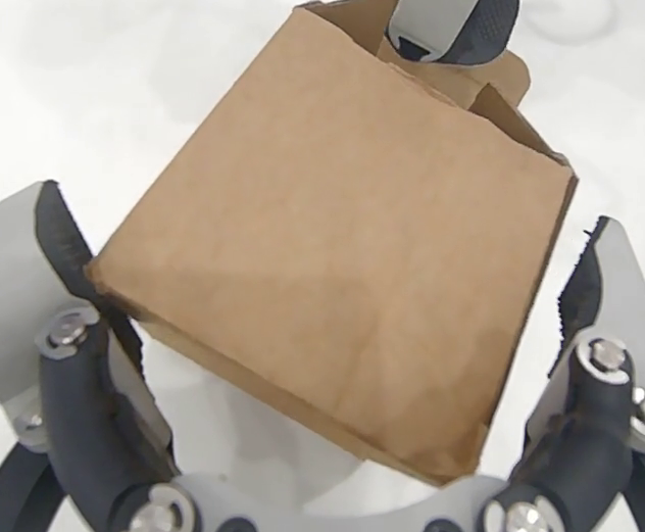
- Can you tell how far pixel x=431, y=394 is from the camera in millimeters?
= 103
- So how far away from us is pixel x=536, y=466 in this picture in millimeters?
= 75
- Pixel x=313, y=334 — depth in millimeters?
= 101
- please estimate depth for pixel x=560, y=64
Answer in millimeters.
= 230
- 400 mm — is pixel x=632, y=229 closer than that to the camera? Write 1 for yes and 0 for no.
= 1
